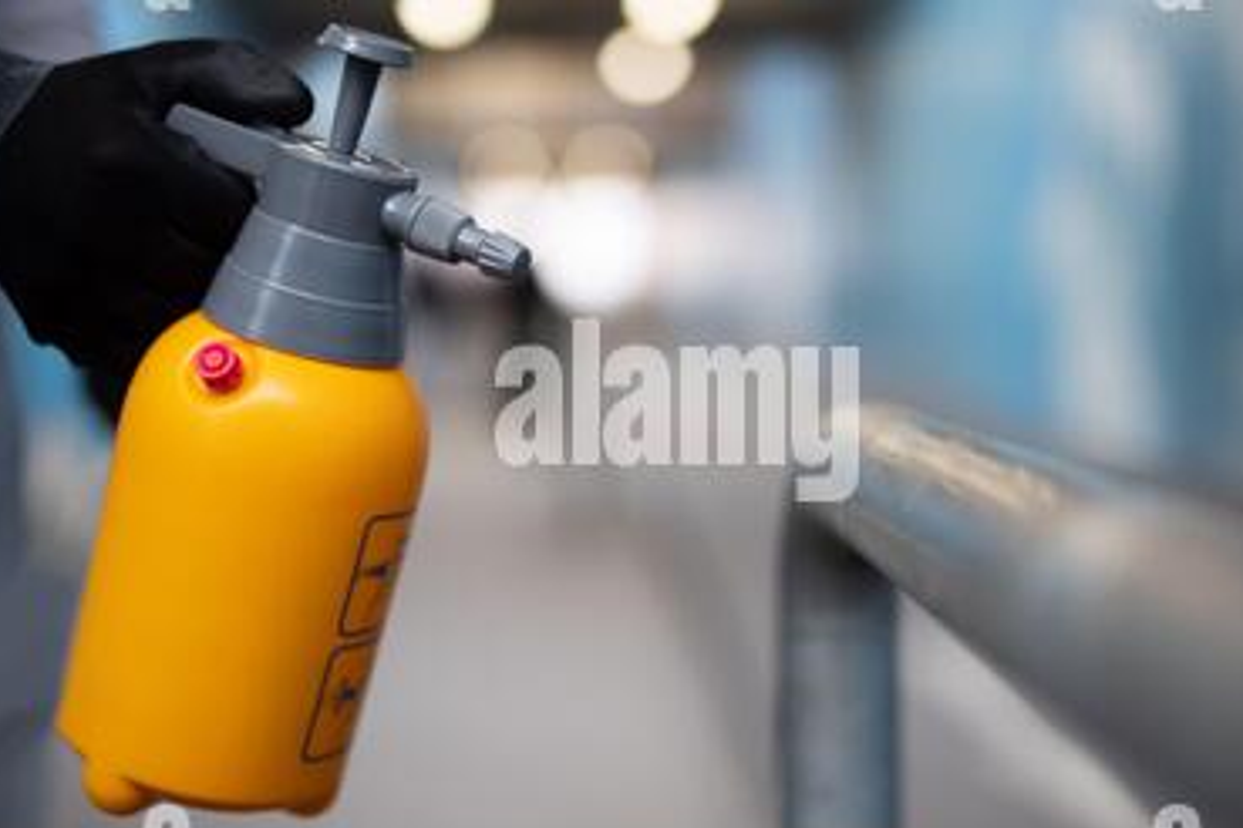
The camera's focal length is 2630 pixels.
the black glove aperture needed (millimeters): 94
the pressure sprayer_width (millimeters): 109
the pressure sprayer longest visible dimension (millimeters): 284
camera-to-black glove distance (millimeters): 994
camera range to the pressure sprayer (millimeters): 940
